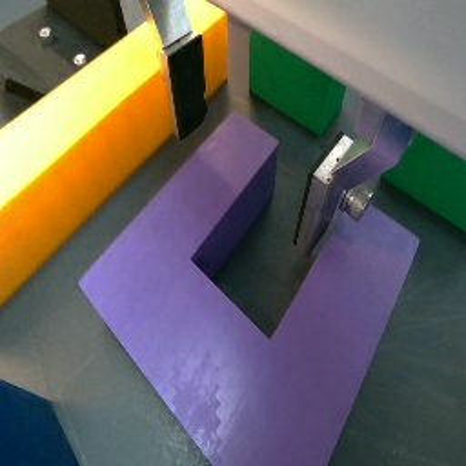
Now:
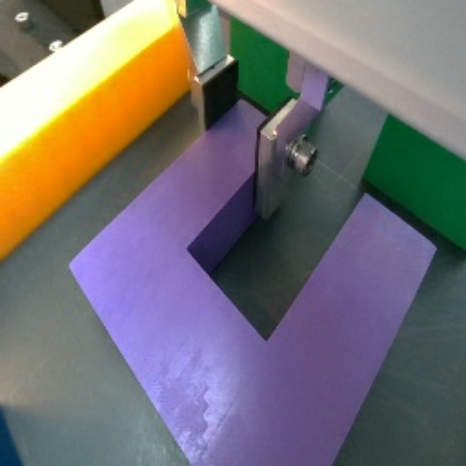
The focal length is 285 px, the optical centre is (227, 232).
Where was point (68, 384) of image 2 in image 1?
[111, 382]
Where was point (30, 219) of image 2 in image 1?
[65, 227]
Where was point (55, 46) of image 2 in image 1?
[79, 59]
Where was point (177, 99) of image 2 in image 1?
hidden
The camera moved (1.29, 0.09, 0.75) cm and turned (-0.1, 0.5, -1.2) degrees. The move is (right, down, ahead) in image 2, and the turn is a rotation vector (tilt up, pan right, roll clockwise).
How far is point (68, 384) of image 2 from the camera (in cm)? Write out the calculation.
Match in image 1: (111, 382)
Lens distortion: small, but non-square pixels can throw off triangulation
Depth by eye ≈ 11.9 cm
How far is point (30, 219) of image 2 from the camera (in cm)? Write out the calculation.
Match in image 1: (65, 227)
Lens distortion: small
Without the rotation = (65, 227) rotated by (0.1, -0.5, 1.2) degrees = (62, 223)
Disparity in x = 62 - 30 = 32 px
Pixels from centre = 62 - 227 = -165 px
Depth = (focal length * move right - pixels from centre * move ahead) / disparity = (285 * 1.29 - (-165) * 0.75) / 32 = (367.65 - (-123.75)) / 32 = 491.4 / 32 = 15.4 cm
